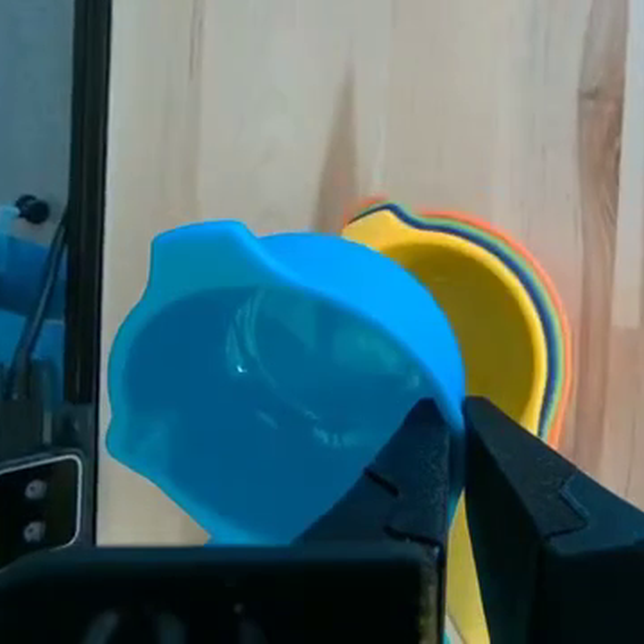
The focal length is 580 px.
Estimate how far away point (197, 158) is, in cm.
25.9
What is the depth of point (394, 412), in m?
0.125
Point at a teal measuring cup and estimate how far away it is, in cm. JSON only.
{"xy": [285, 346], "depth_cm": 12.7}
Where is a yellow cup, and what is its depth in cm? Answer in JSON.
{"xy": [483, 278], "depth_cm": 18.6}
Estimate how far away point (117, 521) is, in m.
0.275
